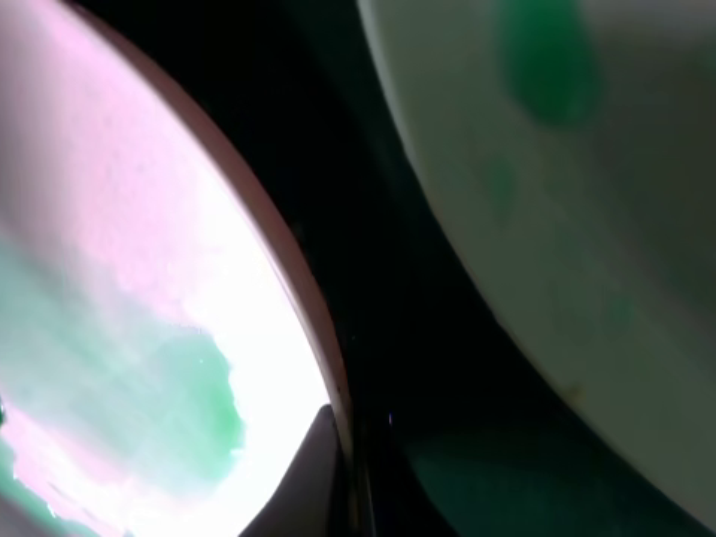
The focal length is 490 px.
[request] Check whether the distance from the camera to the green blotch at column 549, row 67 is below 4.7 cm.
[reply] No.
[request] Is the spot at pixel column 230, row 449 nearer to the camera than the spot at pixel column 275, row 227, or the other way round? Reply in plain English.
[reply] The spot at pixel column 275, row 227 sits closer.
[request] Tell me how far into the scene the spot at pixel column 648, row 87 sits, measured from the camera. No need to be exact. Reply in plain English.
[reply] Close to 6 cm.
